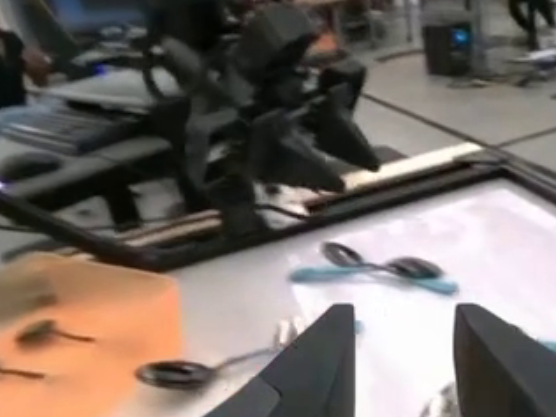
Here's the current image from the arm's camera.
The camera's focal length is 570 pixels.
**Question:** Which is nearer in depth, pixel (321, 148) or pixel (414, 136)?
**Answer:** Pixel (321, 148) is in front.

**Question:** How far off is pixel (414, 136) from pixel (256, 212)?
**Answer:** About 3119 millimetres apart.

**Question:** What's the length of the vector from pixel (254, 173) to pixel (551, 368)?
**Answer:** 398 millimetres or so.

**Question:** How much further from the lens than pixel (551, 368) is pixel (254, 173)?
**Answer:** Looks like 392 millimetres.

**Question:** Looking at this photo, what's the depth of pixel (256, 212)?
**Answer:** 745 millimetres.

